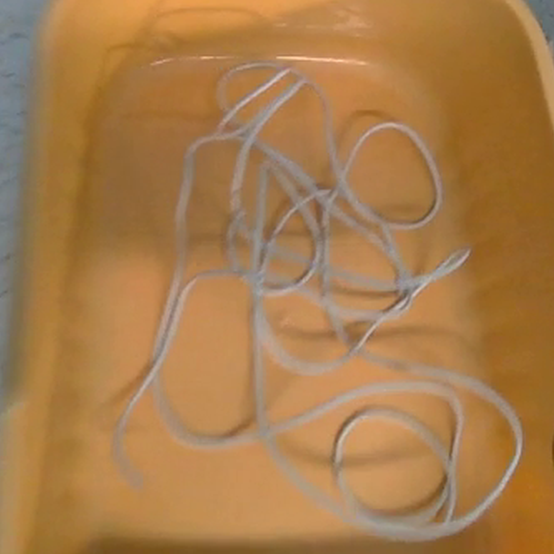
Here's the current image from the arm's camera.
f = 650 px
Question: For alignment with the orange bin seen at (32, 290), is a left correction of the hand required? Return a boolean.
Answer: true

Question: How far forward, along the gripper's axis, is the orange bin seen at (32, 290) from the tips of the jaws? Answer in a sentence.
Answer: The axial distance from the jaws to the orange bin seen at (32, 290) is 2.8 in.

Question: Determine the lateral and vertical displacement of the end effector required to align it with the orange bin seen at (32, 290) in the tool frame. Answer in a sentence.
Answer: To line the gripper up with the orange bin seen at (32, 290) in its own frame, it should move 2.1 in to the left and 1.1 in down.

